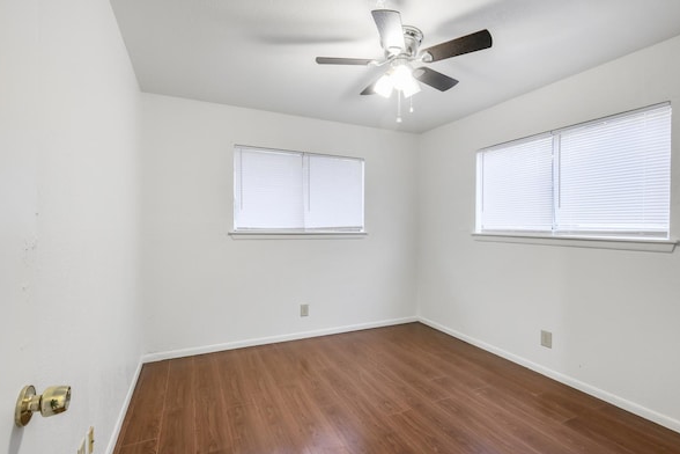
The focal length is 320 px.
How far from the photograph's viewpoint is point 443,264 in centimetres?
371

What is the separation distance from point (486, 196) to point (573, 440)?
2.11 metres

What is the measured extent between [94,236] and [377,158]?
9.87 feet

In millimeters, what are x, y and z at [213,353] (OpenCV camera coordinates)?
(-1199, 1202, 3047)

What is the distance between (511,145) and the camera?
3015 mm

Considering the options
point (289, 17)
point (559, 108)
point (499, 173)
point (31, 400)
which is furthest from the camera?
point (499, 173)

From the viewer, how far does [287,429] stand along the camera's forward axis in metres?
1.96

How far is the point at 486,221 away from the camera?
10.8ft

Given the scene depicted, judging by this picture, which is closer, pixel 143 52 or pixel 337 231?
pixel 143 52

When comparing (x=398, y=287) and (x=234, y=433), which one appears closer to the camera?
(x=234, y=433)

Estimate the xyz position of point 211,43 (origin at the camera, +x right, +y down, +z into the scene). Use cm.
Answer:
(-83, -118, 207)

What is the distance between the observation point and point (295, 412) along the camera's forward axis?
6.97ft

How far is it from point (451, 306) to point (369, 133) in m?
2.19

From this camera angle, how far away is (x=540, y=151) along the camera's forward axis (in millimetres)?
2786

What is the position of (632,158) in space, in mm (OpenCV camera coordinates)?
(1999, -470, 2211)

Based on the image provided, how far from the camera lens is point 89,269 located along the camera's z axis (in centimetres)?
138

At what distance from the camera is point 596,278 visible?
2.34 m

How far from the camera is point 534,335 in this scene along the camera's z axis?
108 inches

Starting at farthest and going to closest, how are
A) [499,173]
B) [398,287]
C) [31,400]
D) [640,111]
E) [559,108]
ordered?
[398,287] → [499,173] → [559,108] → [640,111] → [31,400]

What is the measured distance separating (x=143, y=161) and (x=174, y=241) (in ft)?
2.44

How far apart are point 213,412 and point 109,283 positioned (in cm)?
109

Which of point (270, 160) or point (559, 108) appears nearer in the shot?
point (559, 108)

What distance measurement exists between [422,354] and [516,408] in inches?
38.0
